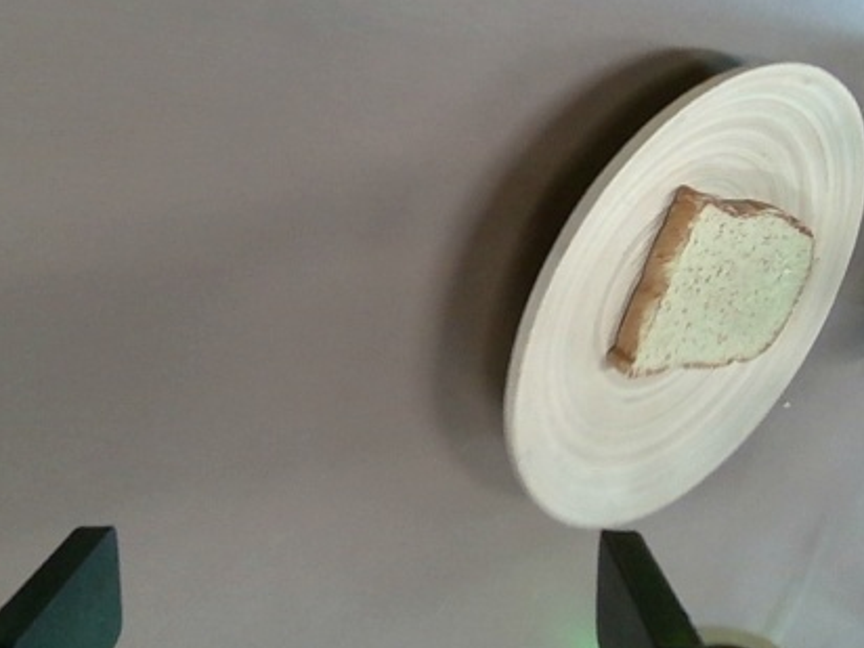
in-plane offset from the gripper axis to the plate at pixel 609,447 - Right by 5.3 in, down by 3.1 in.
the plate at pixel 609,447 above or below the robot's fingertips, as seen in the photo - Above.
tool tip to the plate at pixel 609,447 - 14.6 in.
